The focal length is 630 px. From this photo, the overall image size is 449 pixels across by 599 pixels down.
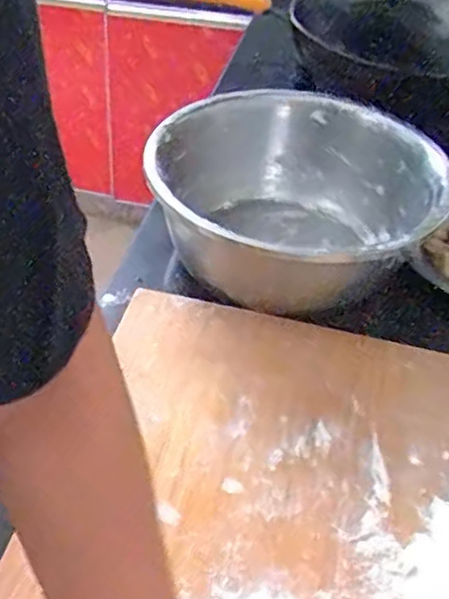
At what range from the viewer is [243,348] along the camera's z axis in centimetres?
65.9

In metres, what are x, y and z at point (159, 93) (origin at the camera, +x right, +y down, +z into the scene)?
(-0.200, -0.619, 1.917)

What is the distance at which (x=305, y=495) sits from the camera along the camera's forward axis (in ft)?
1.78

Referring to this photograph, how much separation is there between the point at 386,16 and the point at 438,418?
88.8cm

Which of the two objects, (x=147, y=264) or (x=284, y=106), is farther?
(x=284, y=106)

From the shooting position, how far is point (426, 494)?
1.854 ft

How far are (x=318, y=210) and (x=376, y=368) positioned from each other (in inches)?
12.00

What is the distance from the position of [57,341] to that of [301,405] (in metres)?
0.37

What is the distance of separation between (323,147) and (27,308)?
68.6 cm

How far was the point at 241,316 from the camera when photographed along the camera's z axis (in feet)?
2.27

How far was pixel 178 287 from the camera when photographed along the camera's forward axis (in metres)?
0.78

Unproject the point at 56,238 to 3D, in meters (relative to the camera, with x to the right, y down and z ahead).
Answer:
(-0.071, -0.026, 0.263)

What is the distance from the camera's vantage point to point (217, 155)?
890mm

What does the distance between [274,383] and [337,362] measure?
0.07m

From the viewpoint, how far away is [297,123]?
874mm

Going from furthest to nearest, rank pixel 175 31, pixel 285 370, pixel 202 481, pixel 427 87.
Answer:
pixel 175 31 → pixel 427 87 → pixel 285 370 → pixel 202 481

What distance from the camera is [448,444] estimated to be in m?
0.60

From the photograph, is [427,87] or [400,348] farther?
[427,87]

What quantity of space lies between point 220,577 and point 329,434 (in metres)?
0.17

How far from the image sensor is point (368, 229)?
2.833ft

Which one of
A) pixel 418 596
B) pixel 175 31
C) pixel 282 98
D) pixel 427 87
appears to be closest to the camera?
pixel 418 596

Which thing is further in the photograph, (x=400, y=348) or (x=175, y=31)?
(x=175, y=31)

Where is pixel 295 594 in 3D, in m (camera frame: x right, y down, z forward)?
(0.054, 0.226, 0.487)
